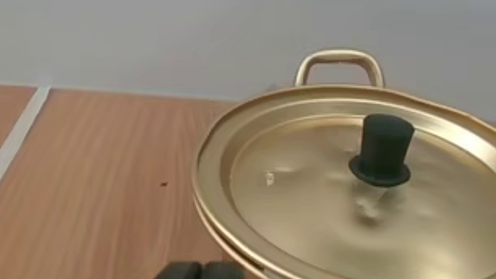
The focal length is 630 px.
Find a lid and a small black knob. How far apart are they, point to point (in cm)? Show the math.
Lid: at (363, 195), depth ~ 26.6 cm
Small black knob: at (378, 166), depth ~ 27.4 cm
Gap across the image ~ 1.4 cm
Depth gap = 27.4 - 26.6 = 0.8 cm
Straight-line distance = sqrt(gap across the image**2 + depth gap**2) = sqrt(1.4**2 + 0.8**2) = 1.6 cm
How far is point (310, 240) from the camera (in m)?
0.247
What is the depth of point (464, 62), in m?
0.478
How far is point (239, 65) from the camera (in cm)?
47.8
